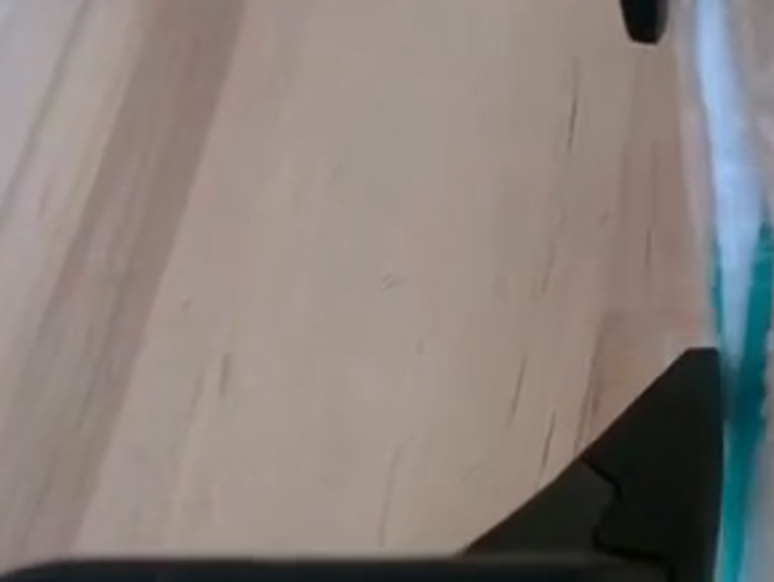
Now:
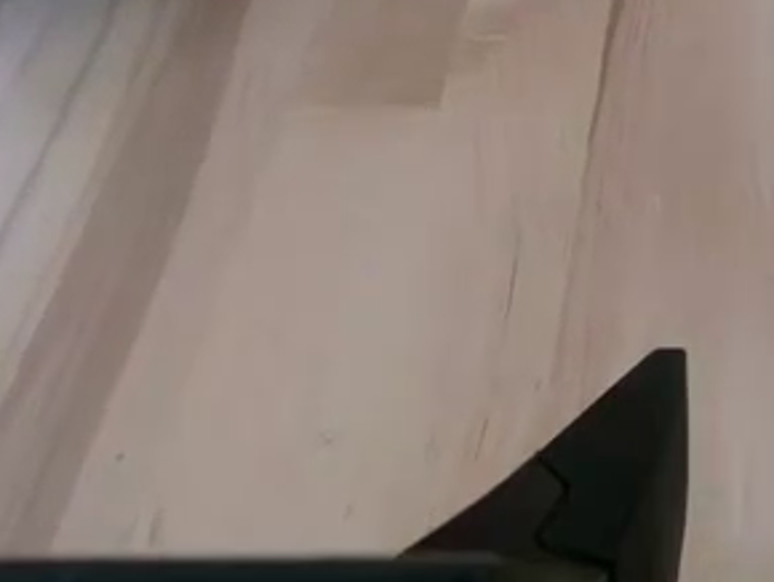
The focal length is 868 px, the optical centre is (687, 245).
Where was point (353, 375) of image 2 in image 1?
[413, 215]
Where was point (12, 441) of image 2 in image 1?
[82, 288]
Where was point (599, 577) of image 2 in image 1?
on the gripper
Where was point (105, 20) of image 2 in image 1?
out of view
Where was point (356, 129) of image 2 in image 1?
out of view
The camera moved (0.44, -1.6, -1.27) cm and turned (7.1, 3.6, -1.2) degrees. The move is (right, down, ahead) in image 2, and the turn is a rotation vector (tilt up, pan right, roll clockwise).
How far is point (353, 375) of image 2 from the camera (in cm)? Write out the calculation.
Same point in image 1: (413, 215)
Lens distortion: small
With the camera's turn undone = (413, 215) rotated by (-7.1, -3.6, 1.2) degrees = (350, 317)
Shift in y = 317 - 375 = -58 px
Pixels from centre = 317 - 245 = 72 px
Depth = (focal length · move down - pixels from centre · move ahead) / shift = (868 · (-1.6) - 72 · (-1.27)) / (-58) = (-1388.8 - (-91.44)) / (-58) = -1297.36 / (-58) = 22.4 cm
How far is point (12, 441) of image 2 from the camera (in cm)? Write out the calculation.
Same point in image 1: (82, 288)
Lens distortion: too large to triangulate
Depth ≈ 21.0 cm
